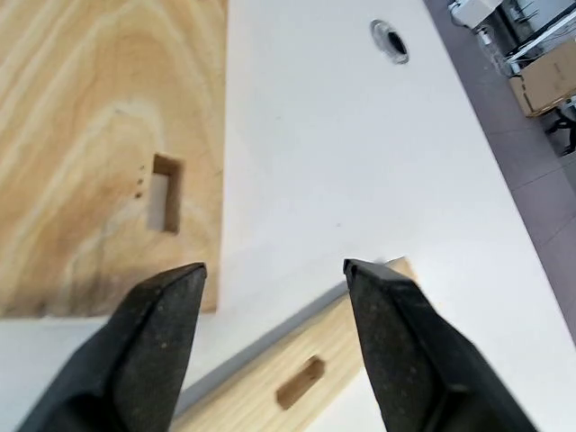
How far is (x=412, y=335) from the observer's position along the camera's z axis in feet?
0.20

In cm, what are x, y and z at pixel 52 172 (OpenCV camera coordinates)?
(-8.0, -2.3, 9.5)

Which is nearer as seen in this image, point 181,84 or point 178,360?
point 178,360

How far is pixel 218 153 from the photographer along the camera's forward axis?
0.441 ft

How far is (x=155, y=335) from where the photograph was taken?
0.07 meters

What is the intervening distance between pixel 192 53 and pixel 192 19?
0.02 m

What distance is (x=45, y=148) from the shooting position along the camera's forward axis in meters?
0.10

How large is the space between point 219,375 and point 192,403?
16mm

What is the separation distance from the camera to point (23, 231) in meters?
0.09

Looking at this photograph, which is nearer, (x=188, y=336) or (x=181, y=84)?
(x=188, y=336)

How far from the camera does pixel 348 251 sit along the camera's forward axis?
194 mm

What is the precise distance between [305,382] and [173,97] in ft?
0.49

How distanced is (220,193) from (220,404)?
0.09 metres

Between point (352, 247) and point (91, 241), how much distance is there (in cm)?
15.5

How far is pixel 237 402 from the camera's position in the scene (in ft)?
0.37

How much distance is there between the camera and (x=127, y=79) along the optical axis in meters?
0.12

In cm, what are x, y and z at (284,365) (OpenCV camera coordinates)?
(0.1, 5.9, 12.6)

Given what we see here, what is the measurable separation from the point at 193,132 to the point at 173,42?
4.9cm

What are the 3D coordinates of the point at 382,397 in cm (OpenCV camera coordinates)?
(2.6, 4.2, 7.3)

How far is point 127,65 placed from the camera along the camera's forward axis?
0.12 meters

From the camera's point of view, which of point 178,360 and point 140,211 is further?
point 140,211

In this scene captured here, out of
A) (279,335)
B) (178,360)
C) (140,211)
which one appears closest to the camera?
(178,360)

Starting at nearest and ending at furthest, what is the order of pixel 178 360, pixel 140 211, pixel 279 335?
pixel 178 360
pixel 140 211
pixel 279 335
